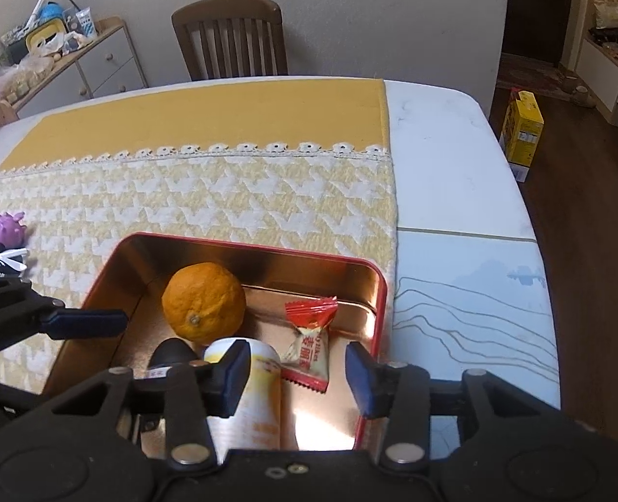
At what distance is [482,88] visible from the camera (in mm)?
1077

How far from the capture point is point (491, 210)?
11.93 inches

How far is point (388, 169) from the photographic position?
0.34 metres

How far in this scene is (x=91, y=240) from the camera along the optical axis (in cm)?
32.8

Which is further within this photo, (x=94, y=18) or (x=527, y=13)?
(x=527, y=13)

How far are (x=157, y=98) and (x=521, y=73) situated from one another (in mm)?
2457

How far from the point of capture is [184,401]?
0.239 feet

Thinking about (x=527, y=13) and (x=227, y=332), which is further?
(x=527, y=13)

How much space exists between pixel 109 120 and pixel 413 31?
943 mm

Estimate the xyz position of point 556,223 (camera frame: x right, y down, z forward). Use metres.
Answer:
(1.003, -0.122, 1.220)

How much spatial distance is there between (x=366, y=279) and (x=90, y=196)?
34.8 centimetres

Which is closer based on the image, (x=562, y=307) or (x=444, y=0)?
(x=444, y=0)

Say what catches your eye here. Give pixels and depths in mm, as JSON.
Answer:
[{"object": "desk", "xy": [444, 147], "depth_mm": 362}, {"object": "yellow houndstooth cloth", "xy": [209, 195], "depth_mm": 346}, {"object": "white-and-yellow plastic bottle", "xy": [258, 400], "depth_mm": 174}, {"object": "red rectangular metal tin", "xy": [258, 251], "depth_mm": 218}]

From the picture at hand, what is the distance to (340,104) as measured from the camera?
425 millimetres

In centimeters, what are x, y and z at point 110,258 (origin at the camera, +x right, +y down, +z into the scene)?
(-13.6, 0.4, 22.4)

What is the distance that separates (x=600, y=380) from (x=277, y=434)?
119.4cm

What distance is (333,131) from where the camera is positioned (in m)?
0.39

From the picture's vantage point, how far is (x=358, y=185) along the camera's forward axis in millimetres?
331
